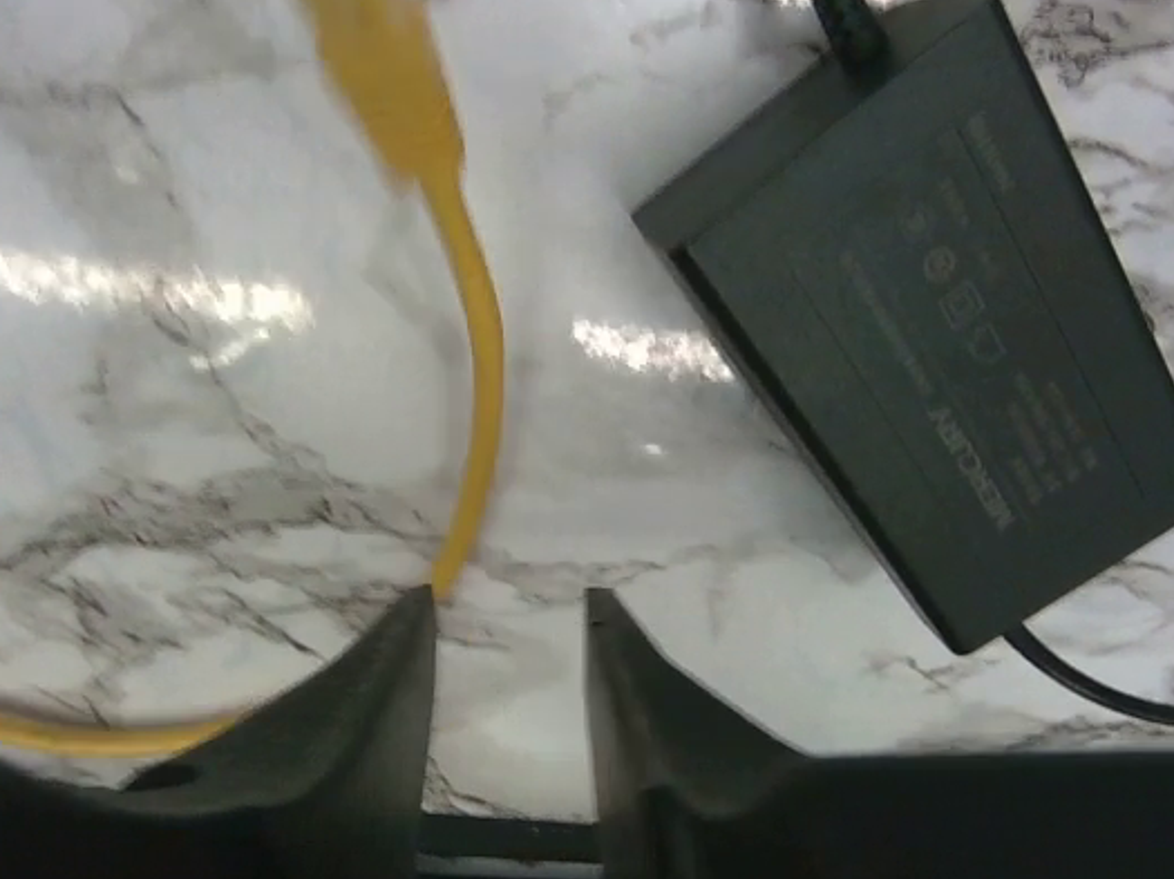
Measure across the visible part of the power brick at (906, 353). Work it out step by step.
True size ≈ 5.7 cm
Edge pixels: (790, 432), (1099, 223)
Apparent size = √((1099 − 790)² + (432 − 223)²) = 373 px
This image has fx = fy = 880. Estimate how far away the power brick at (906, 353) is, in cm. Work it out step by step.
Distance from the camera = focal length × true size / apparent size = 880 × 5.7 / 373 = 13.4 cm
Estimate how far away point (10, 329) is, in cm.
16.3
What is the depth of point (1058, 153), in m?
0.13
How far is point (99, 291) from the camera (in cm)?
16.2
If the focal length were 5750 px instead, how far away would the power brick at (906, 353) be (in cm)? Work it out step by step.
Distance from the camera = focal length × true size / apparent size = 5750 × 5.7 / 373 = 87.9 cm
